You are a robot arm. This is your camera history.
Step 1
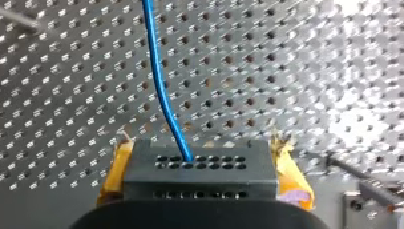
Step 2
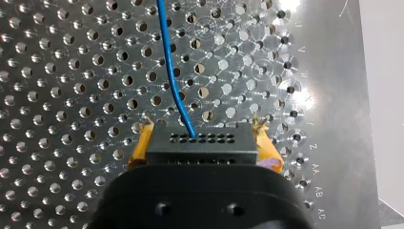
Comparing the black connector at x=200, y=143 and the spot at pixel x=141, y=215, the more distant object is the black connector at x=200, y=143.
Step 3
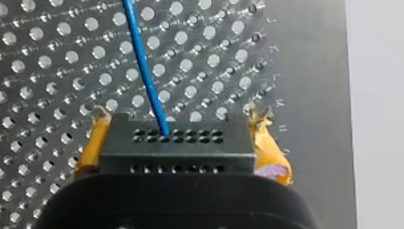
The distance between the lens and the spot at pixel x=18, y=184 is 31.7 cm.
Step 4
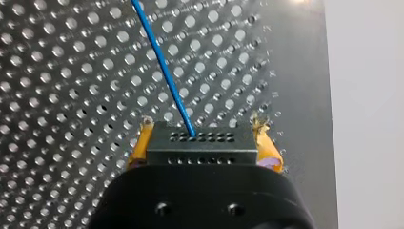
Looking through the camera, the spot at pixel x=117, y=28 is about 25.0 cm away.
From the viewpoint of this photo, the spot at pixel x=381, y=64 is 29.9 cm away.
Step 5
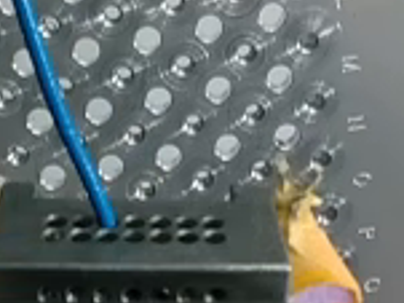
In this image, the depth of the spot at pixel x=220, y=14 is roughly 26.4 cm.
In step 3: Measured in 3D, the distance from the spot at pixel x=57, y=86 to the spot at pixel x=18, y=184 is 9.2 cm.
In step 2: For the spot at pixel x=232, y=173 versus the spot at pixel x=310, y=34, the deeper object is the spot at pixel x=310, y=34.
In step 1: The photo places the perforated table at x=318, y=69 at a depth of 39.0 cm.
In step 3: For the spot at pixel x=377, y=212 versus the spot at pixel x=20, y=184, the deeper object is the spot at pixel x=377, y=212.
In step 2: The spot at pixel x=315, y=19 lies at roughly 23.9 cm from the camera.
